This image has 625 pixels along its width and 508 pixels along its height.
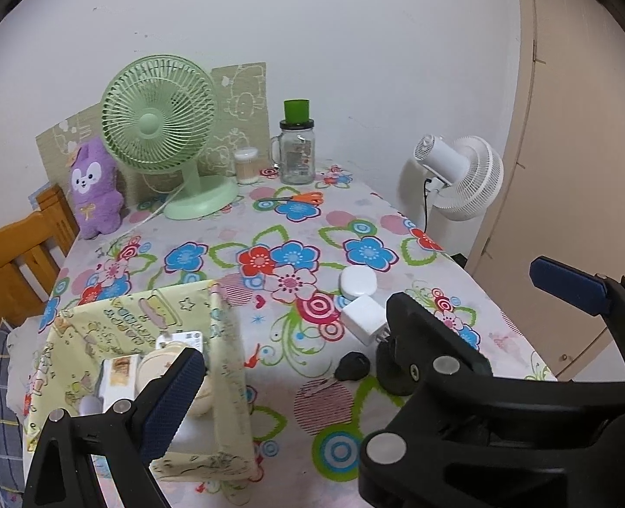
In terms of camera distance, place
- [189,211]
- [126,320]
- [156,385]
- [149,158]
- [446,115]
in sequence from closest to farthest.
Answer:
1. [156,385]
2. [126,320]
3. [149,158]
4. [189,211]
5. [446,115]

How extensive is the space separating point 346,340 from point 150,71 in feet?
1.52

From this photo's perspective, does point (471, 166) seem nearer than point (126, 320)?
No

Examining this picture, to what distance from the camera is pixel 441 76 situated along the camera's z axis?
0.66 m

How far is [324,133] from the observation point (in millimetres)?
674

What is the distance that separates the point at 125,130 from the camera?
314mm

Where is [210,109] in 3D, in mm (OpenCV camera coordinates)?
(-157, -230, 353)

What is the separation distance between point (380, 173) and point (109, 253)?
30.74 inches

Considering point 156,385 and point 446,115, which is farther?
point 446,115

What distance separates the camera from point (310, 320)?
0.990 ft

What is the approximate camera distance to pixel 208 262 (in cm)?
38.2

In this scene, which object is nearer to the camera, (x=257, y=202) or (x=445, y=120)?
(x=257, y=202)

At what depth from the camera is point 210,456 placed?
0.11 metres

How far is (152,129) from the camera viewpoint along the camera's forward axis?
32.2cm

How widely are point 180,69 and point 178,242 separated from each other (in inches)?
11.53

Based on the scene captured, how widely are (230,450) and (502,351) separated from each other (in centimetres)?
31.6

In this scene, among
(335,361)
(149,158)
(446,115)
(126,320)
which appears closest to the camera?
(126,320)

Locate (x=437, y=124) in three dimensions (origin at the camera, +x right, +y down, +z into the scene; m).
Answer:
(0.430, -0.453, 0.773)

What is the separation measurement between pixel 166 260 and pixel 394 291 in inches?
13.79

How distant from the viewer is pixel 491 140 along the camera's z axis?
2.927 feet

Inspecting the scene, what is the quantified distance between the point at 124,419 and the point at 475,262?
5.102 feet

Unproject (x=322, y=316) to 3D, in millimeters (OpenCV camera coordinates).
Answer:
(12, 73, 305)

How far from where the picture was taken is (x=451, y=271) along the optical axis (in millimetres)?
364
